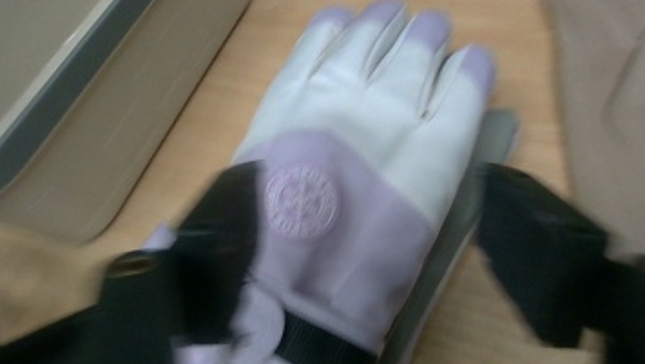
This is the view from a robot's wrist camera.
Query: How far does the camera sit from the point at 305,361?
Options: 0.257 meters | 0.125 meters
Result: 0.125 meters
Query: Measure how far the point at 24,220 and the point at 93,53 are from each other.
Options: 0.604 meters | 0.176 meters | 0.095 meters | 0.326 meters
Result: 0.095 meters
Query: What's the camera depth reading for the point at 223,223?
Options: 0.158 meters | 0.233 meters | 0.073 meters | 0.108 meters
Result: 0.073 meters
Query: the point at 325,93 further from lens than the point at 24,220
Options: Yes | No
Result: No
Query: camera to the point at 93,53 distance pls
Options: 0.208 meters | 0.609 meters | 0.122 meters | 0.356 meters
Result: 0.208 meters
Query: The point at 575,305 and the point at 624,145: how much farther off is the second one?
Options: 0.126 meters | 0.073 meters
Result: 0.126 meters
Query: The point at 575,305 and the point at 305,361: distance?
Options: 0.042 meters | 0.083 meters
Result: 0.083 meters
